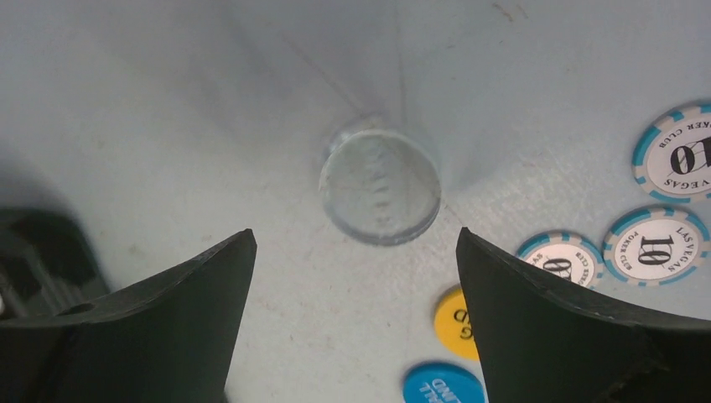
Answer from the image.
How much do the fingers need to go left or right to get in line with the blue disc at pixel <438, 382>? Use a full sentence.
The lateral offset of the blue disc at pixel <438, 382> from the gripper fingertips is 50 millimeters to the right.
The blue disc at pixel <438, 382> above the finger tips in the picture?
No.
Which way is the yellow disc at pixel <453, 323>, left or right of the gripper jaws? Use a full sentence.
Aligning the TCP with the yellow disc at pixel <453, 323> requires a shift to the right.
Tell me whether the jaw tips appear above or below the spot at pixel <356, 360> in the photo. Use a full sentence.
In the photo, the jaw tips are above the spot at pixel <356, 360>.
